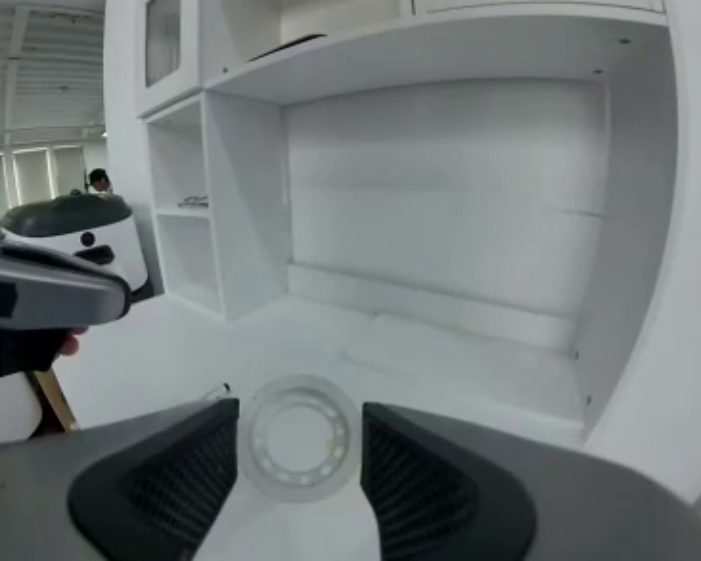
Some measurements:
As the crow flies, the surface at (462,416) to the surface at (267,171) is 638 mm.
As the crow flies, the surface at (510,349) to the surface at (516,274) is 142 mm.
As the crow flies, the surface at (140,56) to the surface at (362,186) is 664 mm.
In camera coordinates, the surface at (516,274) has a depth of 541 mm.
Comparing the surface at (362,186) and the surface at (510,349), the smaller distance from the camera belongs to the surface at (510,349).
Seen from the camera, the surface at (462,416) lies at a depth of 402 mm.
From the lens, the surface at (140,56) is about 485 mm away.
